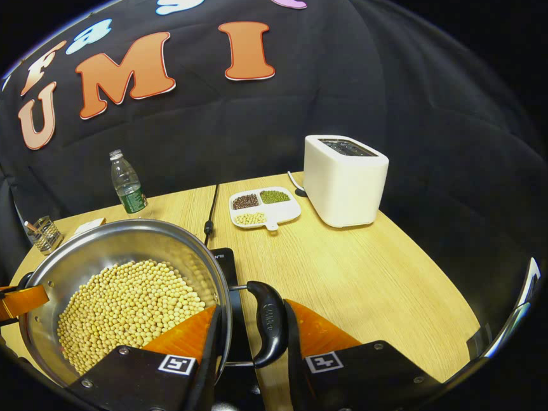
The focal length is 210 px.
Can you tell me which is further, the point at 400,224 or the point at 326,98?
the point at 400,224

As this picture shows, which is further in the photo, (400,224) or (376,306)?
(400,224)

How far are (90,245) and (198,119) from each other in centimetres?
52.9

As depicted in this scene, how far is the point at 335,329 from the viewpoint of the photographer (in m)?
0.092

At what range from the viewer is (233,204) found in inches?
19.49

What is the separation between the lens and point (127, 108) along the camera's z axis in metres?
0.450

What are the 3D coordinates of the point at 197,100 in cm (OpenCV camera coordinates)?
(-22.4, -37.8, 52.0)

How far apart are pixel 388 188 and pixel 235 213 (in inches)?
26.78

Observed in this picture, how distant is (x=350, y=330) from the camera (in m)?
0.207

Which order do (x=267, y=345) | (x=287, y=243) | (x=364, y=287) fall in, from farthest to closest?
(x=287, y=243) > (x=364, y=287) > (x=267, y=345)

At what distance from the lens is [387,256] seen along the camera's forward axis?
322mm

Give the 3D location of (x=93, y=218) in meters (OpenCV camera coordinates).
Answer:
(-0.626, 0.040, 0.499)

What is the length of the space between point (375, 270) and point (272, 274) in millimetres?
177

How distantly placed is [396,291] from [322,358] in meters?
0.267

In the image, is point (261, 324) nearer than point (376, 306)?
Yes

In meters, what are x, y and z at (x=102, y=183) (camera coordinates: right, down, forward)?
(-0.634, -0.106, 0.557)

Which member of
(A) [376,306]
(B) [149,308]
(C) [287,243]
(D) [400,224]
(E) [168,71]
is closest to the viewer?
(B) [149,308]

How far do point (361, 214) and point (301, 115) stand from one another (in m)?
0.453

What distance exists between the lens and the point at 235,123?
0.601 metres

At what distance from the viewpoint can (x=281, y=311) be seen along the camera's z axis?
0.122m

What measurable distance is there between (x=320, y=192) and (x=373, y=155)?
5.43 inches

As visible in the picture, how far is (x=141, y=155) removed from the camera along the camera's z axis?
1.856ft

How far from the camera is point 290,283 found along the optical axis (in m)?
0.290
